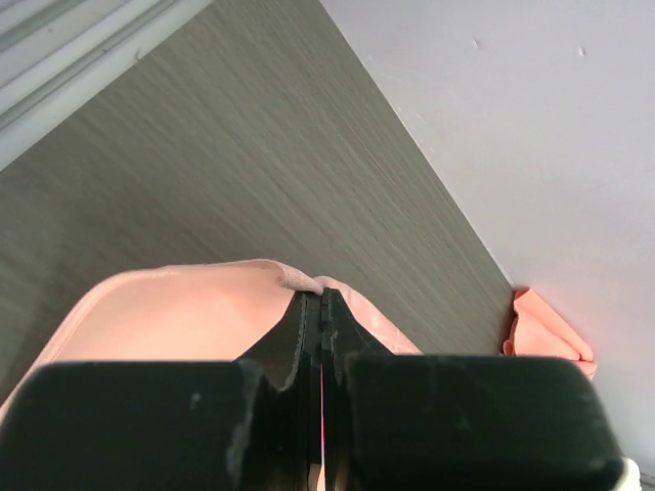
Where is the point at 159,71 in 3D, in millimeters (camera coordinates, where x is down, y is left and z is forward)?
(-118, 113, 266)

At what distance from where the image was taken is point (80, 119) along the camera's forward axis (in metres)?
0.235

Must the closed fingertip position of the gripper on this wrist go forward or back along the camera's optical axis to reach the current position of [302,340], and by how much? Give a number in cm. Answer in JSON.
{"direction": "back", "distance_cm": 5.4}

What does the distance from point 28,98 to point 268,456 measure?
0.266 metres

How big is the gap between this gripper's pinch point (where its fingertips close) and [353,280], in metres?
0.218

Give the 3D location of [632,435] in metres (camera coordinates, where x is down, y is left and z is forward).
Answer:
(0.342, -0.555, 0.725)

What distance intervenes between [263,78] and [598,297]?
456mm

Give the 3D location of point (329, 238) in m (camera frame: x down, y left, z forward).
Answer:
(-0.008, 0.000, 0.350)

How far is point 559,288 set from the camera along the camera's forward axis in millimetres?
504

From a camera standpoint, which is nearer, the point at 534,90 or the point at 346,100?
the point at 534,90

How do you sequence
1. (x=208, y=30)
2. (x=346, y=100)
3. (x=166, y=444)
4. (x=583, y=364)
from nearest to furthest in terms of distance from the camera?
(x=166, y=444), (x=208, y=30), (x=346, y=100), (x=583, y=364)

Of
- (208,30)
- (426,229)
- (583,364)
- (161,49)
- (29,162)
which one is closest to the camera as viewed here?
(29,162)

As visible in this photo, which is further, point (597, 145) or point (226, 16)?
point (597, 145)

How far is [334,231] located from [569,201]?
237mm

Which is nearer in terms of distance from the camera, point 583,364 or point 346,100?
point 346,100

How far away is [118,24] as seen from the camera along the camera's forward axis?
264 millimetres

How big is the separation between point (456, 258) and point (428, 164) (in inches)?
4.51

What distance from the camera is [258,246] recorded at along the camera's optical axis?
1.004 ft

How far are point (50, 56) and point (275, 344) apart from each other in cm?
25.1

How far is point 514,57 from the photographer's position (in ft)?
1.018

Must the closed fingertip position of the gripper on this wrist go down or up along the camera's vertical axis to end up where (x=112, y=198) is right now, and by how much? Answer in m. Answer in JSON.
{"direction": "up", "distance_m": 0.048}

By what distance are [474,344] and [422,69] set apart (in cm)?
31.6

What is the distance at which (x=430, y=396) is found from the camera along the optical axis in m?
0.032

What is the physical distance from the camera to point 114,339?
236mm

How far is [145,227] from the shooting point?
256mm

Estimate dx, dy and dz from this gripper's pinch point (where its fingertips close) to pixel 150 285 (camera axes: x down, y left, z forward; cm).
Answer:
(0.5, 10.5, 9.5)

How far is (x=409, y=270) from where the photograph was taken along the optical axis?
41.4cm
